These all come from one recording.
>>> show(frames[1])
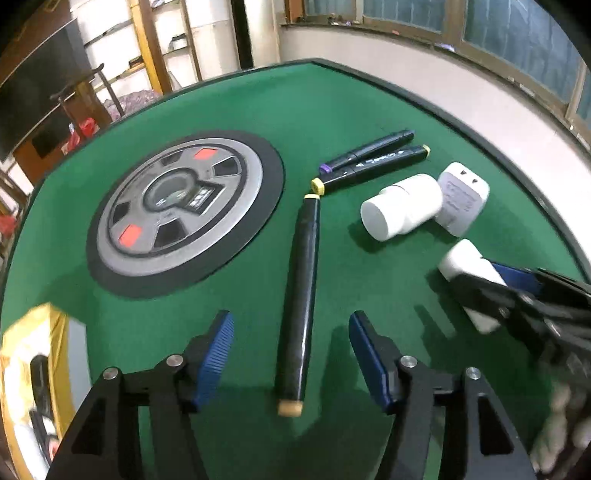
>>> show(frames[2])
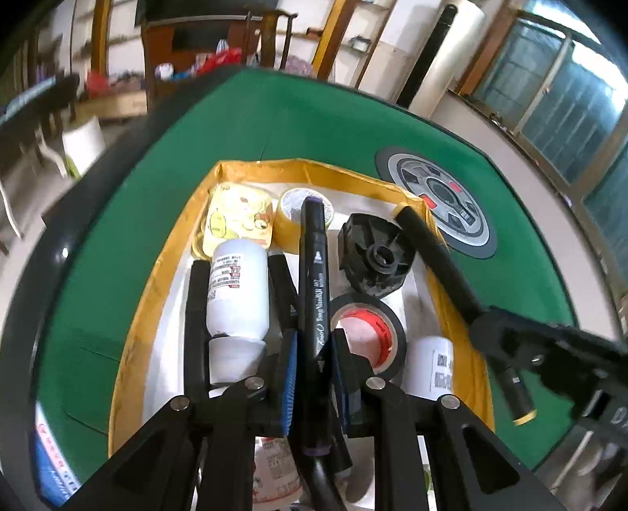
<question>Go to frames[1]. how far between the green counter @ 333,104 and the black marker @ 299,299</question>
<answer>29.3 centimetres</answer>
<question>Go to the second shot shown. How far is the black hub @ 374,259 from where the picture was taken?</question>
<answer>15.7 centimetres</answer>
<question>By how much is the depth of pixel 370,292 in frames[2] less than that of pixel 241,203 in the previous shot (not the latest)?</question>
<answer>2.5 centimetres</answer>
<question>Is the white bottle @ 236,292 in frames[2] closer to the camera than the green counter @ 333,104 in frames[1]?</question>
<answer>yes</answer>
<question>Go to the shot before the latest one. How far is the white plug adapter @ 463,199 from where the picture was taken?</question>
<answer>13.5 centimetres</answer>
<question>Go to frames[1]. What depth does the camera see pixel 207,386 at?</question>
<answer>6.8 centimetres</answer>
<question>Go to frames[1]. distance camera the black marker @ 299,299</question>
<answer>12.7 centimetres</answer>
